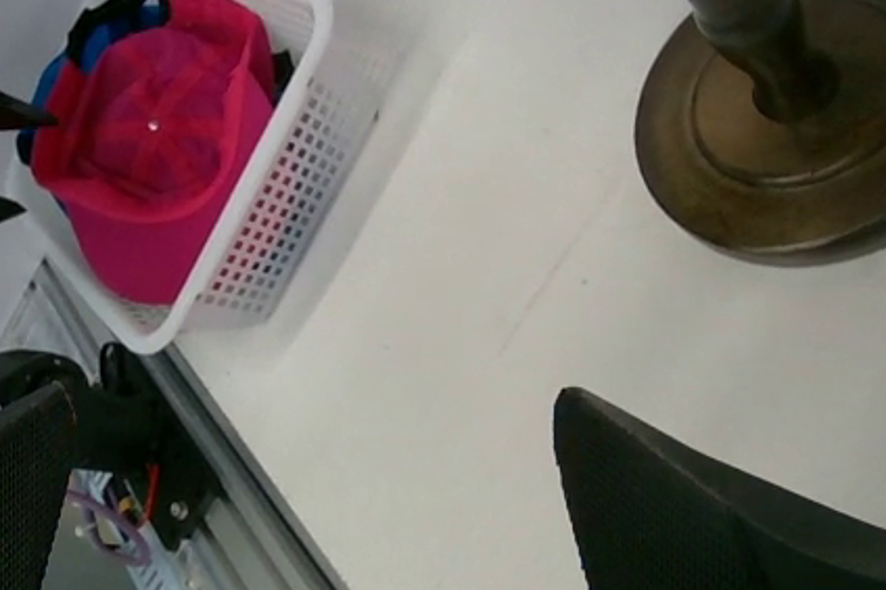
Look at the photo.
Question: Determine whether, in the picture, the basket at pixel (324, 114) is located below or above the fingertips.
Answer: Above

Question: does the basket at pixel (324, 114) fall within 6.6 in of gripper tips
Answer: No

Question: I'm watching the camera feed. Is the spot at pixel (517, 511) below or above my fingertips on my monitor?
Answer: Below

